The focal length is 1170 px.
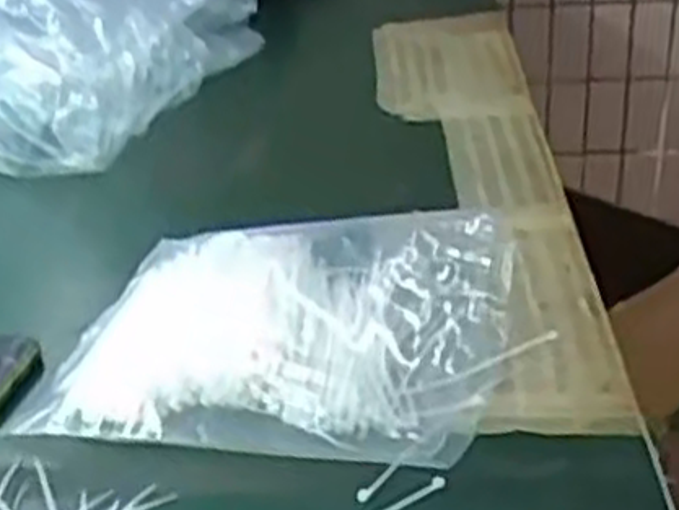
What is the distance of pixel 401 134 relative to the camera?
3.060ft

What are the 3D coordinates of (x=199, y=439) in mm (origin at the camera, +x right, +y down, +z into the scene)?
(-66, 87, 550)

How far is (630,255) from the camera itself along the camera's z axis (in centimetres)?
123.4

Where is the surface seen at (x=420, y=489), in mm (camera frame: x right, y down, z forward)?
(36, 104, 520)

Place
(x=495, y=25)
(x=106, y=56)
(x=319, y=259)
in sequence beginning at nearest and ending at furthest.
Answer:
1. (x=319, y=259)
2. (x=106, y=56)
3. (x=495, y=25)

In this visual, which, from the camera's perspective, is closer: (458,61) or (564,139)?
(458,61)

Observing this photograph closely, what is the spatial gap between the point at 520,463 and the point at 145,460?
17.4 cm

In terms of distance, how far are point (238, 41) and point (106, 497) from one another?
60.8 cm

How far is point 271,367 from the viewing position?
58.0cm

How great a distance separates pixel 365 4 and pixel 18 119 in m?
0.54

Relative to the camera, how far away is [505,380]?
59.7cm

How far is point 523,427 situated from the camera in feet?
1.84

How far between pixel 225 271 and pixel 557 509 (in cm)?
26.3

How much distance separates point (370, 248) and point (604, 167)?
1.01 m

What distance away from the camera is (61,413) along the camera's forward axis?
578 mm

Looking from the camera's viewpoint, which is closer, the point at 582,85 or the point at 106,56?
the point at 106,56

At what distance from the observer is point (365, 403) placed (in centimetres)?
55.8

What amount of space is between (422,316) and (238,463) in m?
0.13

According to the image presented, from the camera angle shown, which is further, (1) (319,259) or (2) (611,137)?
(2) (611,137)

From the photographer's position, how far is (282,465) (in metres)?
0.54

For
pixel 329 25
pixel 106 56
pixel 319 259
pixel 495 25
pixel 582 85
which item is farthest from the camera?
pixel 582 85

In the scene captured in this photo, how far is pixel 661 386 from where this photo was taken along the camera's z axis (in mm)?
1283

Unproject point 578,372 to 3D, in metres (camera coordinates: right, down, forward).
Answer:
(0.121, 0.059, 0.593)
